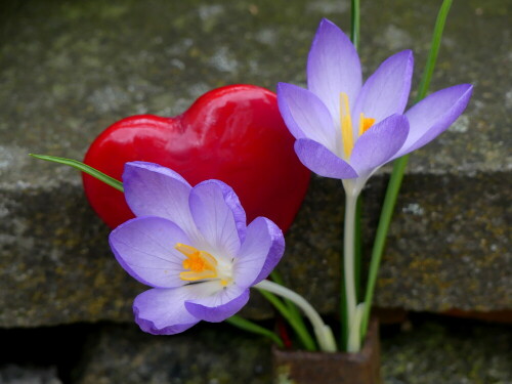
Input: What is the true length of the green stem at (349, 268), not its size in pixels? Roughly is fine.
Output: I'd put the green stem at (349, 268) at 56 millimetres.
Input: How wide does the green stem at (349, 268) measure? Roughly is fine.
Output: I'd say 4 millimetres.
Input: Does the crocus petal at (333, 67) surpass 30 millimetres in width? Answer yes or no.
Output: no
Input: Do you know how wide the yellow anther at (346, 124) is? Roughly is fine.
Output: About 3 millimetres across.
